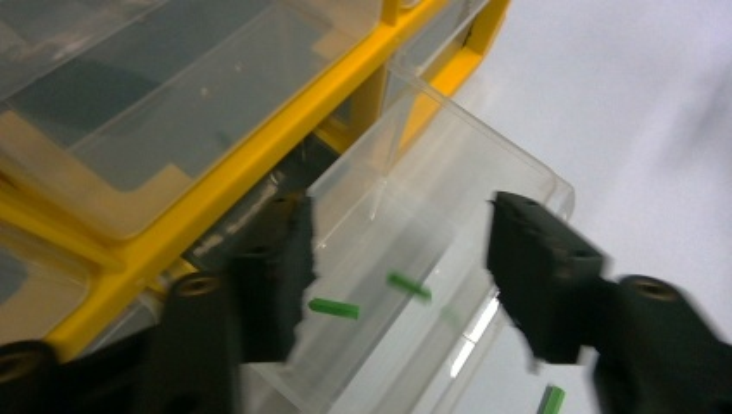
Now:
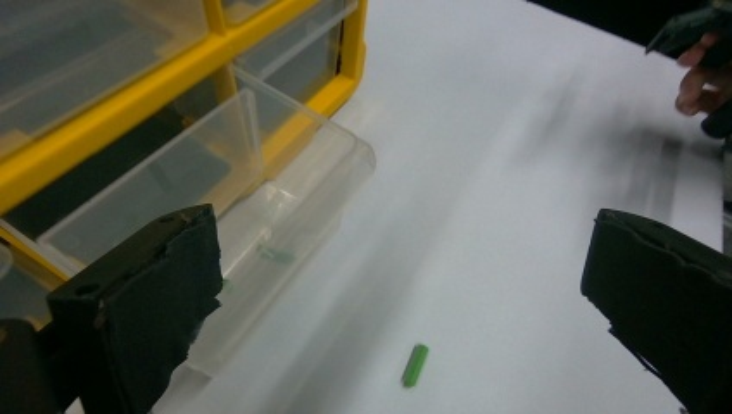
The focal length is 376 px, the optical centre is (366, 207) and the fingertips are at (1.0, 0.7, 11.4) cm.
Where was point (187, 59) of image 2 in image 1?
[353, 59]
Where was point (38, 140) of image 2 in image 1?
[201, 182]
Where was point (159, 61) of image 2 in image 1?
[326, 65]
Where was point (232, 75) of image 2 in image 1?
[386, 68]
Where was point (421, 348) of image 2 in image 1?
[557, 391]
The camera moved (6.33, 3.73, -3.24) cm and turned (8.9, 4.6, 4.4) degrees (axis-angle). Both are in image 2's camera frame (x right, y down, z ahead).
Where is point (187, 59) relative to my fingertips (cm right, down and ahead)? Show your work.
Match in image 1: (353, 59)
Lens distortion: small
Corrected for the turn = (353, 59) rotated by (-8.9, -4.6, -4.4) degrees = (315, 125)
Disparity in x = 315 - 187 = 128 px
Pixels from centre = 315 - 366 = -51 px
Depth = (focal length × move right - pixels from centre × move ahead) / disparity = (376 × 6.33 - (-51) × (-3.24)) / 128 = (2380.08 - 165.24) / 128 = 2214.84 / 128 = 17.3 cm
Right of the camera = (x - centre x) × depth / focal length = (187 - 366) × 17.3 / 376 = -8.2 cm
Down from the camera = (y - centre y) × depth / focal length = (59 - 207) × 17.3 / 376 = -6.8 cm
Offset = (right, down, depth) - fingertips = (-8.2, -6.8, 17.3) - (1.0, 0.7, 11.4) = (-9.2, -7.5, 5.9) cm
Is that point where the fingertips would close? no
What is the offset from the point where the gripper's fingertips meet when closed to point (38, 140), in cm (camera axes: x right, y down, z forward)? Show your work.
Match in image 1: (201, 182)
Lens distortion: small
Corrected for the turn = (201, 182) rotated by (-8.9, -4.6, -4.4) degrees = (164, 255)
Disparity in x = 164 - 38 = 126 px
Pixels from centre = 164 - 366 = -202 px
Depth = (focal length × move right - pixels from centre × move ahead) / disparity = (376 × 6.33 - (-202) × (-3.24)) / 126 = (2380.08 - 654.48) / 126 = 1725.6 / 126 = 13.7 cm
Right of the camera ≈ -12.1 cm
Down from the camera ≈ -2.5 cm
Offset = (right, down, depth) - fingertips = (-12.1, -2.5, 13.7) - (1.0, 0.7, 11.4) = (-13.1, -3.2, 2.3) cm
Is that point where the fingertips would close? no
